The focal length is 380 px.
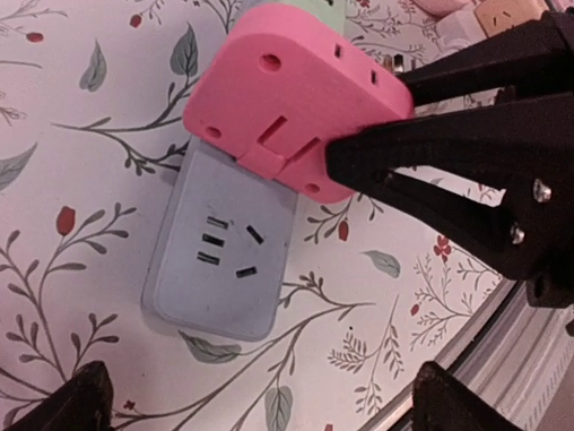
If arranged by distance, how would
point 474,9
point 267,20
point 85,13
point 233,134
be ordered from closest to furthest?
point 267,20, point 233,134, point 85,13, point 474,9

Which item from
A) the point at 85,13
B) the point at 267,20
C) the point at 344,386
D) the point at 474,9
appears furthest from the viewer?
the point at 474,9

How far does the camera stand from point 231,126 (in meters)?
0.115

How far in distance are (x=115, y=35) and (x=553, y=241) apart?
0.620ft

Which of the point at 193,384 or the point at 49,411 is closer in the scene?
the point at 49,411

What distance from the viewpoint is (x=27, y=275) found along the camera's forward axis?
12.0 centimetres

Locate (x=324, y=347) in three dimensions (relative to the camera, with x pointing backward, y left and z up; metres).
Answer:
(-0.181, -0.019, -0.065)

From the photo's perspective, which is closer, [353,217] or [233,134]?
[233,134]

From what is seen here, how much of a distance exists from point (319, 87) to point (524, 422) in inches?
13.98

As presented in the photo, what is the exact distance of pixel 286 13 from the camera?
0.090m

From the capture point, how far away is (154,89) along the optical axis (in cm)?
15.9

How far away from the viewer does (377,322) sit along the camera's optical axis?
0.661 ft

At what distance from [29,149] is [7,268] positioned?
47 mm

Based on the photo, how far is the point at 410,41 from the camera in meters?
0.272

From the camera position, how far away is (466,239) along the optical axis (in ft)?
0.377

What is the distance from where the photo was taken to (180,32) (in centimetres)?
17.0

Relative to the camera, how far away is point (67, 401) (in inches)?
2.76

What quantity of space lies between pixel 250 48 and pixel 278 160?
4.4cm

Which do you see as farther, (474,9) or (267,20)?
(474,9)

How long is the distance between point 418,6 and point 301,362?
0.302m

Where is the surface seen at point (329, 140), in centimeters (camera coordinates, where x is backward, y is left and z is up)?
(-11.3, -1.3, 2.2)

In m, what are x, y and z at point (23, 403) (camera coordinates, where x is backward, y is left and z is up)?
(-0.109, 0.097, -0.073)
